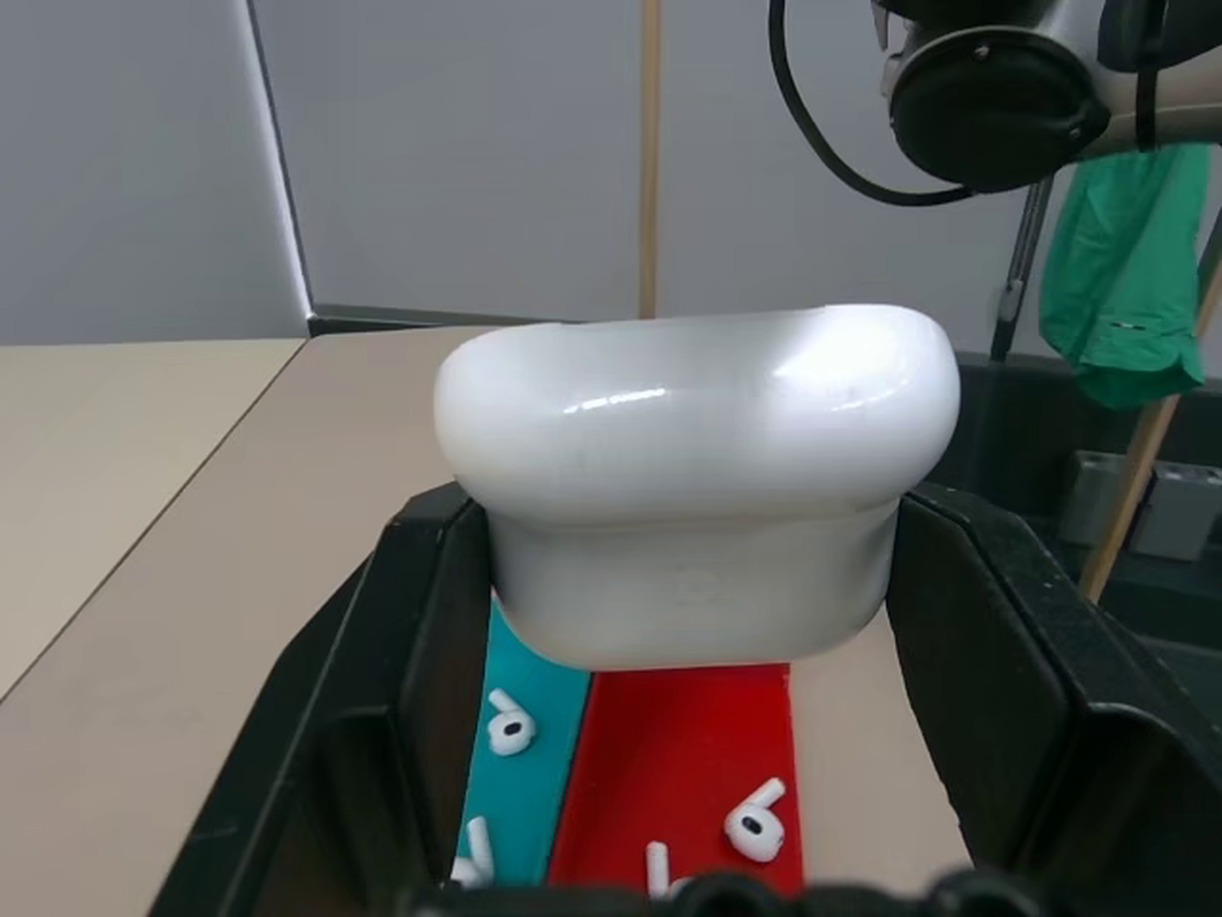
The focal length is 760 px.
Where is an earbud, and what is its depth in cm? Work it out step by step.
Location: (753, 830)
Opposite edges: (754, 793), (754, 860)
Apparent size = 860 - 793 = 67 px
Physical size: about 1.8 cm
Distance = focal length * physical size / apparent size = 760 * 1.8 / 67 = 20.4 cm
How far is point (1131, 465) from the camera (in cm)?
92.3
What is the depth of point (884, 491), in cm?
7.6
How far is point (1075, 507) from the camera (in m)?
1.087
